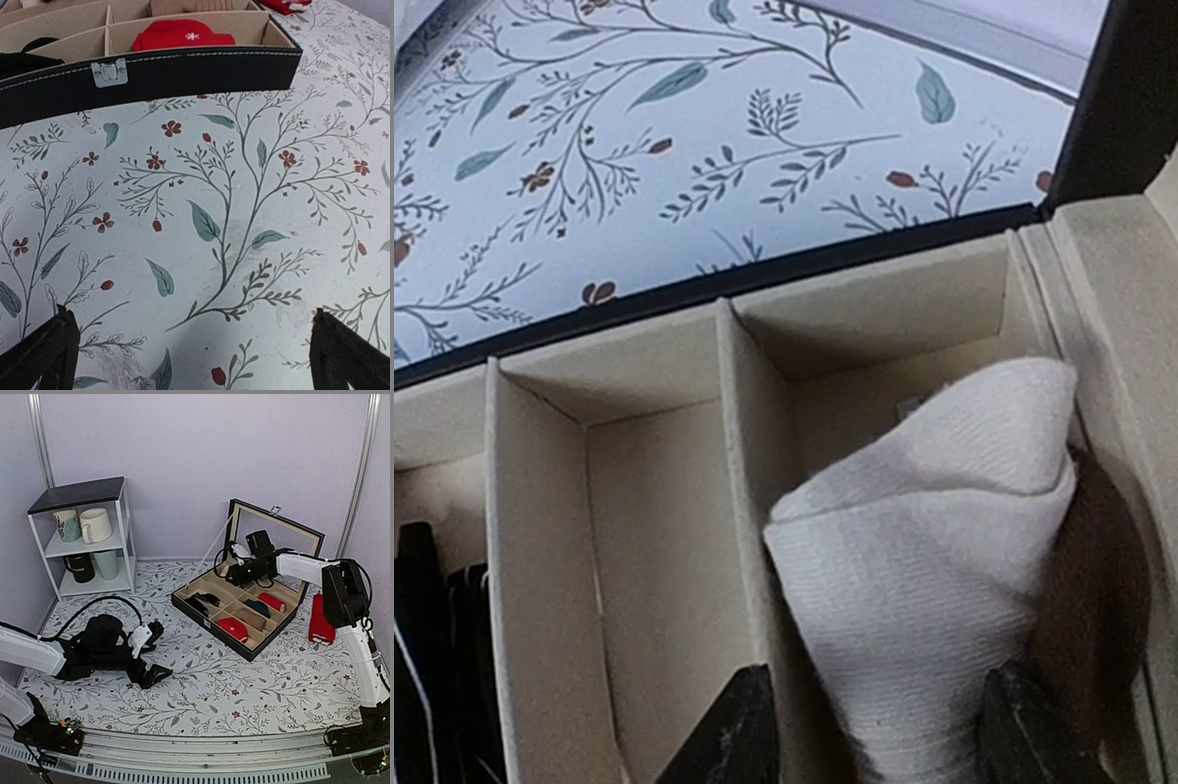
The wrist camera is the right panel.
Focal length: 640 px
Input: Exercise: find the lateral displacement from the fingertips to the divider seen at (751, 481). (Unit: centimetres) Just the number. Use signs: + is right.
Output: -2.2
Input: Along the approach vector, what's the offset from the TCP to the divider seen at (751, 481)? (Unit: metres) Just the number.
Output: 0.031
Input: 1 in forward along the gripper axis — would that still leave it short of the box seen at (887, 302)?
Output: yes
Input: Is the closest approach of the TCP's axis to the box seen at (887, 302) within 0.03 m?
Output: no
